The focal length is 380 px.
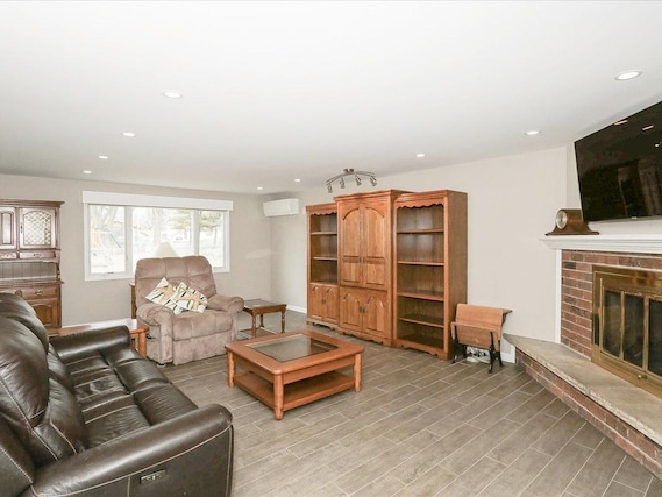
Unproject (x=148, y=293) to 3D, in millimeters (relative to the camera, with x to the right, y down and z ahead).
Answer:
(-2297, 569, 4780)

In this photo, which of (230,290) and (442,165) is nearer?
(442,165)

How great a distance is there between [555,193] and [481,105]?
189cm

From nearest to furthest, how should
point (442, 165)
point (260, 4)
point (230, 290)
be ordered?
point (260, 4)
point (442, 165)
point (230, 290)

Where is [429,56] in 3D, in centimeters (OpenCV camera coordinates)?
(51, -99, 199)

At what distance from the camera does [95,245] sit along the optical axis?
20.0ft

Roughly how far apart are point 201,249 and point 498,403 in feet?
18.5

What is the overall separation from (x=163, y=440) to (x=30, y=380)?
561 millimetres

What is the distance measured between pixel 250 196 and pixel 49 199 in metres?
3.36

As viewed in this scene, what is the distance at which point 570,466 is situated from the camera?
97.2 inches

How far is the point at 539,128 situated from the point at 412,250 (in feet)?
7.74

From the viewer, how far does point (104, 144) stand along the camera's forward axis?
370cm

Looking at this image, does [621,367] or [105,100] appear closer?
[105,100]

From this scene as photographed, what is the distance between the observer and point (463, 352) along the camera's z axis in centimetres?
463

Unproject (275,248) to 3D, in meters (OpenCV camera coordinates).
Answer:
(-1.17, 0.00, 7.98)

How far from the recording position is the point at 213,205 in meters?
7.17

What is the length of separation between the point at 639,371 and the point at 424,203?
2630 mm

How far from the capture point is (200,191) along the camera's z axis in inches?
279

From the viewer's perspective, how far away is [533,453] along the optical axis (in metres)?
2.60

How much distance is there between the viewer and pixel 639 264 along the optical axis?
2.88 m

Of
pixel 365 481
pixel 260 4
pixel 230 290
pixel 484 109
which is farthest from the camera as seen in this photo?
pixel 230 290

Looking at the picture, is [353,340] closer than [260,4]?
No

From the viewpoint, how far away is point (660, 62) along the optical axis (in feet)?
6.86
